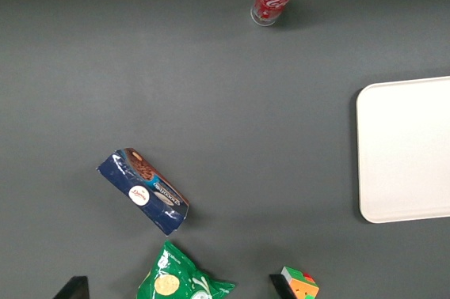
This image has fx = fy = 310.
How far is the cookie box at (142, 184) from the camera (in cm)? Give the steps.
Physical size ≈ 15.4 cm
Edge pixels: (111, 155), (181, 222)
Size in pixels = √((181 - 111)² + (222 - 155)²) = 97 px
Distance = focal length × physical size / size in pixels = 310 × 15.4 / 97 = 49.2 cm
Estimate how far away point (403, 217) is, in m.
0.556
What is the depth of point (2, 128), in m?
0.521
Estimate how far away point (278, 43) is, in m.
0.502
